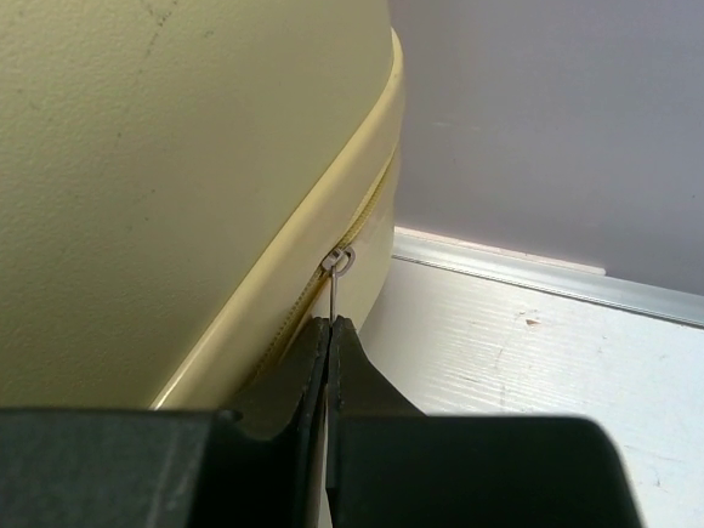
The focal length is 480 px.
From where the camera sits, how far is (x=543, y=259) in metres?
0.291

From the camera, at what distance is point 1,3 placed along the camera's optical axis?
0.216 feet

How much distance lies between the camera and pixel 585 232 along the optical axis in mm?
268

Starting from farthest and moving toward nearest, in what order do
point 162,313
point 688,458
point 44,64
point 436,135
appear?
point 436,135 → point 688,458 → point 162,313 → point 44,64

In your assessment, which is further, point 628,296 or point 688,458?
point 628,296

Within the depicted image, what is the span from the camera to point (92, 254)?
79 mm

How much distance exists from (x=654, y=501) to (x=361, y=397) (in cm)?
17.9

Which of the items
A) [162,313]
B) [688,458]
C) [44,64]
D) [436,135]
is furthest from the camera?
[436,135]

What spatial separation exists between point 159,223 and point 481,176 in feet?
0.696

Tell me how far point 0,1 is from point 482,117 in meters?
0.210

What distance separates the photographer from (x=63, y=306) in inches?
2.99

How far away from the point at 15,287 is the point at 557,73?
0.708 ft

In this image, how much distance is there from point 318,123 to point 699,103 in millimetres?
173

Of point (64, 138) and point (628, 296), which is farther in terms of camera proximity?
point (628, 296)

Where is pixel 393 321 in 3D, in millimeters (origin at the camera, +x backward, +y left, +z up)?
(-264, -23, -32)

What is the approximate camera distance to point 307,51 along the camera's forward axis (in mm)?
112

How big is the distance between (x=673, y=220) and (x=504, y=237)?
0.288 feet

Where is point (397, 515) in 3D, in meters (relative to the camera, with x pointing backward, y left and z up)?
(-0.029, -0.003, -0.016)

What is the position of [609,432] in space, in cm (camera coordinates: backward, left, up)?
(-21.1, -11.7, -7.6)

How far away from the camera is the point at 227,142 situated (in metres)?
0.098

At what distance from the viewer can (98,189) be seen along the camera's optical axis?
0.078 metres

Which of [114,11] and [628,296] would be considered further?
[628,296]

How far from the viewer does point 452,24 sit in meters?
0.211
